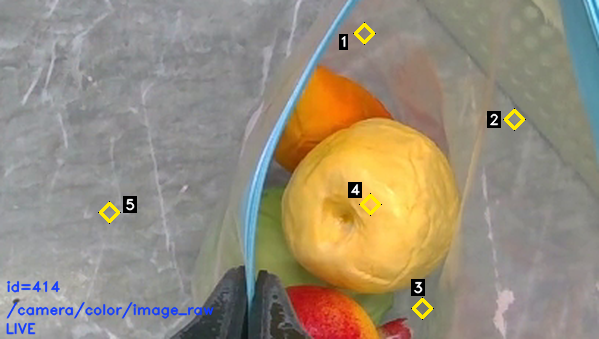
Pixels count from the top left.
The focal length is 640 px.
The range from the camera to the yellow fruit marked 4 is 23.4 cm.
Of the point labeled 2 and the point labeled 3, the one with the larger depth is the point labeled 2.
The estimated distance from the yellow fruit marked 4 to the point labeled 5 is 17.6 cm.
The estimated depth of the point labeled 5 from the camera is 34.9 cm.
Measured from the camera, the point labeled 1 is 43.4 cm away.
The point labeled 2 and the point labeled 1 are 12.3 cm apart.
